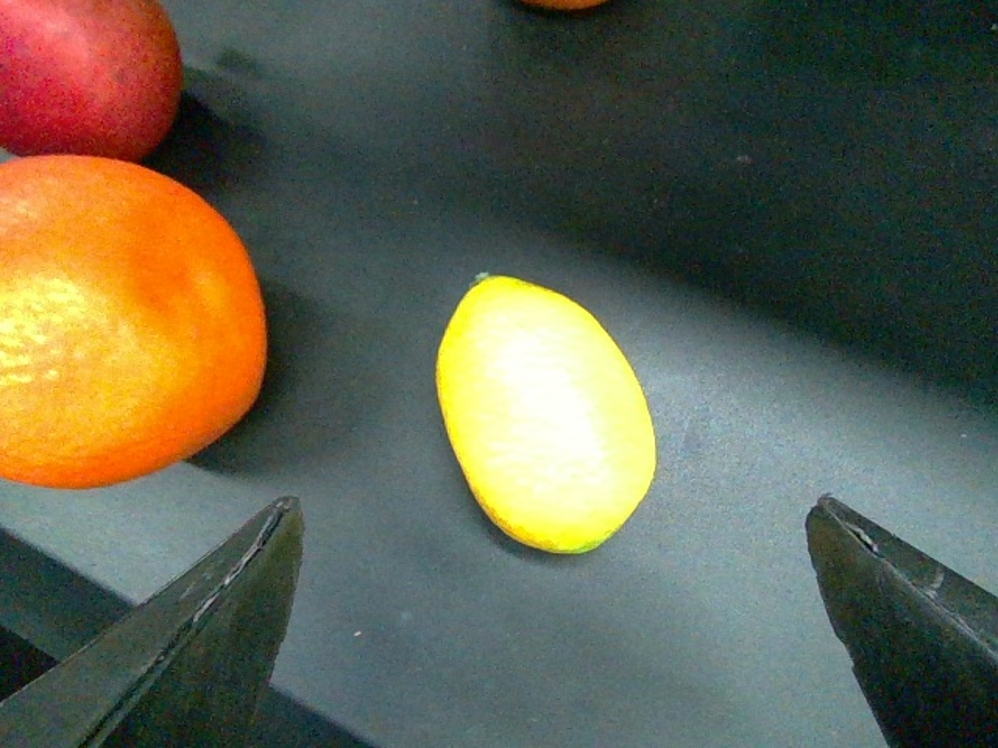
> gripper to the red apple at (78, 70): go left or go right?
Going by the photo, left.
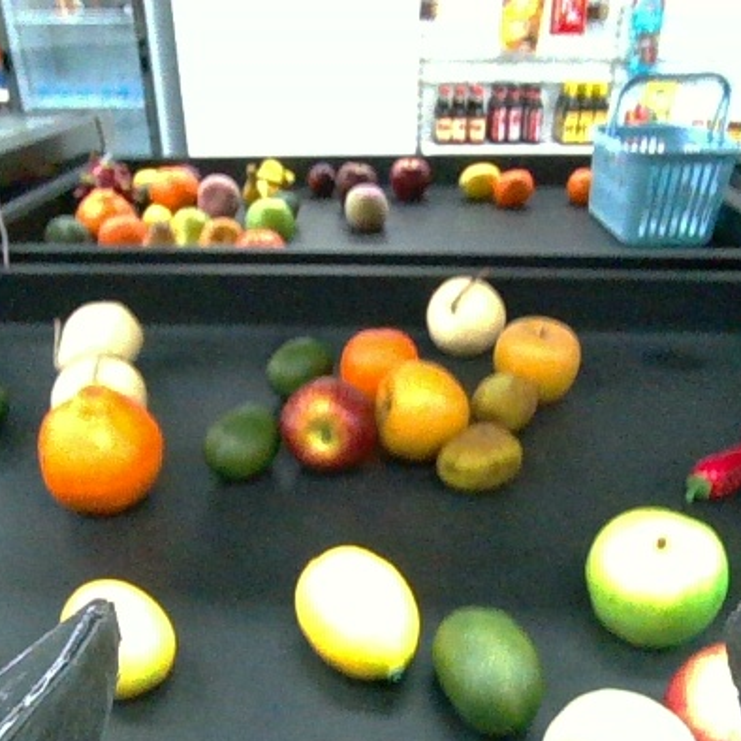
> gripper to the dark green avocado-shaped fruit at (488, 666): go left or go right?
Going by the photo, right.
